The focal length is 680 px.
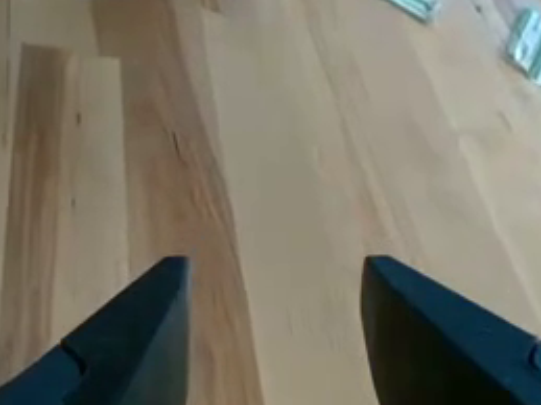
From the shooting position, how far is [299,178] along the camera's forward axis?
303 millimetres

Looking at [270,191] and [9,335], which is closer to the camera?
[9,335]

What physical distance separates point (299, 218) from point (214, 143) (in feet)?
0.16

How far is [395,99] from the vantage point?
0.36 metres

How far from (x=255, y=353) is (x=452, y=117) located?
195 mm

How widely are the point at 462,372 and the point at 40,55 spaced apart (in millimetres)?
262

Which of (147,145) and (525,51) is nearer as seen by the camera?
(147,145)

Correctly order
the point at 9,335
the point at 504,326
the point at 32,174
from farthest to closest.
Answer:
the point at 32,174, the point at 9,335, the point at 504,326

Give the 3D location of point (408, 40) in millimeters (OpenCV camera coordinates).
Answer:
(82, -98, 406)

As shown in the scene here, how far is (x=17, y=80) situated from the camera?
276mm

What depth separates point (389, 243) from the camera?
299 mm

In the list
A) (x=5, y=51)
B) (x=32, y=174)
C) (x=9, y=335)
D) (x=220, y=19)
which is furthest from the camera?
(x=220, y=19)

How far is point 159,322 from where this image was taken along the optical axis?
80 mm

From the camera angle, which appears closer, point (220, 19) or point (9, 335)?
point (9, 335)

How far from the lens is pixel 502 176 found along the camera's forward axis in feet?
1.18

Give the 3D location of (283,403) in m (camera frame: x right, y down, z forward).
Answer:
(0.004, 0.068, 0.235)

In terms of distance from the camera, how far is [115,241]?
0.814 feet

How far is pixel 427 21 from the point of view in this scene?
0.43 meters

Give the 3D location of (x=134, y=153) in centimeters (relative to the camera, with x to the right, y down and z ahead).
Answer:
(-5.7, -2.1, 27.6)

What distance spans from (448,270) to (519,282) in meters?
0.04

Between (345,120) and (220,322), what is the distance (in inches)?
5.44

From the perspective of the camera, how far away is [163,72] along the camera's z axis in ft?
1.02
